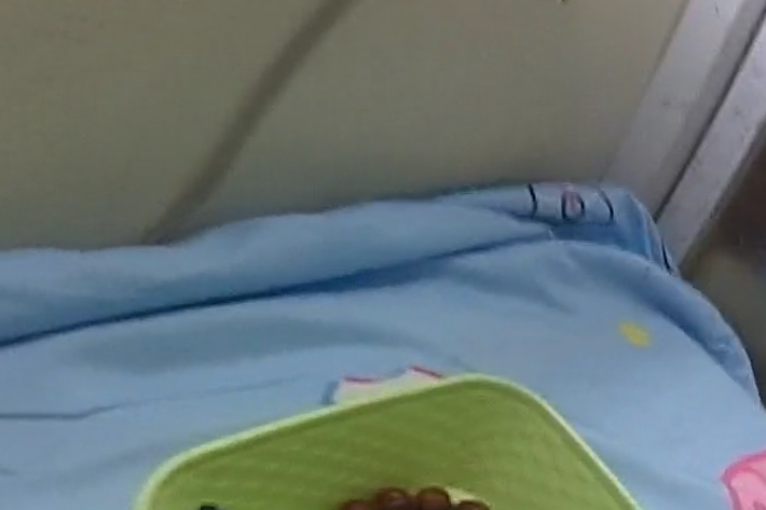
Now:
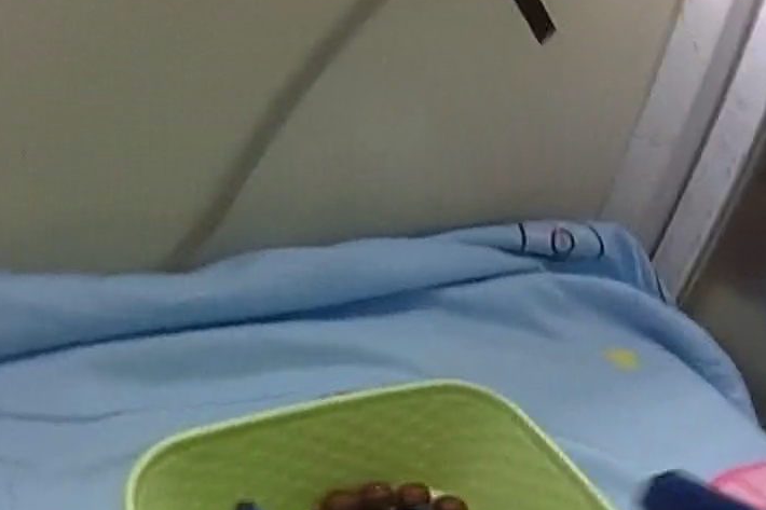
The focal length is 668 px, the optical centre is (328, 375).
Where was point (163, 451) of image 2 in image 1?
[174, 469]
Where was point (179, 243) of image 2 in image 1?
[169, 209]
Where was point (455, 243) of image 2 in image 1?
[465, 207]
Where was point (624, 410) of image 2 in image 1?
[638, 392]
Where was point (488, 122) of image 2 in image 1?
[503, 79]
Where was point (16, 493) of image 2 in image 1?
[0, 507]
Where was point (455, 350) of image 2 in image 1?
[467, 327]
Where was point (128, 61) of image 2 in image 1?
[118, 8]
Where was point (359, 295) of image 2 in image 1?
[366, 266]
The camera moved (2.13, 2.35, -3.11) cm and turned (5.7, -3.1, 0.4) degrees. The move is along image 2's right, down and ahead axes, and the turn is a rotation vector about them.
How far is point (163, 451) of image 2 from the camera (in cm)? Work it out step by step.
Same point in image 1: (174, 469)
Lens distortion: small
With the camera's turn undone = (174, 469) rotated by (-5.7, 3.1, -0.4) degrees = (210, 538)
Shift in y = 538 - 451 = 87 px
Pixels from centre = 538 - 375 = 163 px
Depth = (focal length * move down - pixels from centre * move ahead) / shift = (668 * 2.35 - 163 * (-3.11)) / 87 = (1569.8 - (-506.93)) / 87 = 2076.73 / 87 = 23.9 cm
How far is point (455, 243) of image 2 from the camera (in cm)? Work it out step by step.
Same point in image 1: (465, 207)
Lens distortion: small
With the camera's turn undone = (465, 207) rotated by (-5.7, 3.1, -0.4) degrees = (499, 273)
Shift in x = 499 - 455 = 44 px
Pixels from centre = 499 - 328 = 171 px
Depth = (focal length * move right - pixels from centre * move ahead) / shift = (668 * 2.13 - 171 * (-3.11)) / 44 = (1422.84 - (-531.81)) / 44 = 1954.65 / 44 = 44.4 cm
